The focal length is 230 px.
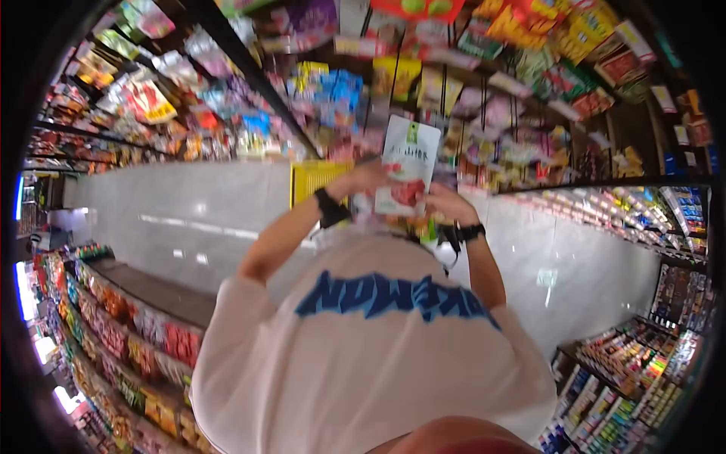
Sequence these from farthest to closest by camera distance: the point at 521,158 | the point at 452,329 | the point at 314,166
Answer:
the point at 314,166, the point at 521,158, the point at 452,329

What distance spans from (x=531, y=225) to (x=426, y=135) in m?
1.681

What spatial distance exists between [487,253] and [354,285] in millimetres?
354

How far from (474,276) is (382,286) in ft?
1.045

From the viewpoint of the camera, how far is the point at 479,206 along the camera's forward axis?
165.0 centimetres

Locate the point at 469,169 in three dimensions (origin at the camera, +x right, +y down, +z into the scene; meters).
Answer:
(0.626, -0.441, 1.379)

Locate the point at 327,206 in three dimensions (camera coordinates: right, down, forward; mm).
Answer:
(-88, -60, 442)

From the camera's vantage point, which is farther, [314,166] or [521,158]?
[314,166]

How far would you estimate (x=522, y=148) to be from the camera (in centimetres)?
76.2

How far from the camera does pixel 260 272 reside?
0.358 m

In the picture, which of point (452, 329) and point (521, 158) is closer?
point (452, 329)

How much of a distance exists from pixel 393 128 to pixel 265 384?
49.2 cm

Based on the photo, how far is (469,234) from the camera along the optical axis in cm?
50.3

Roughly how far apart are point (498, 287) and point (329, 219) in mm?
385

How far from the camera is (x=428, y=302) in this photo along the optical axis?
0.785 feet

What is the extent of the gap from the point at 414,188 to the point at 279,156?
3.745ft

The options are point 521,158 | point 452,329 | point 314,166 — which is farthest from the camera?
point 314,166

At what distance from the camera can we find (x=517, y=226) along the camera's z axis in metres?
1.685

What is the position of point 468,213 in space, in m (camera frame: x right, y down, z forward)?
(0.215, -0.054, 0.491)

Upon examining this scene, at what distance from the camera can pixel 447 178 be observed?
1.049 meters

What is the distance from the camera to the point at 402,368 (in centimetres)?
16.9

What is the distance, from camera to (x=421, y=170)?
520 millimetres
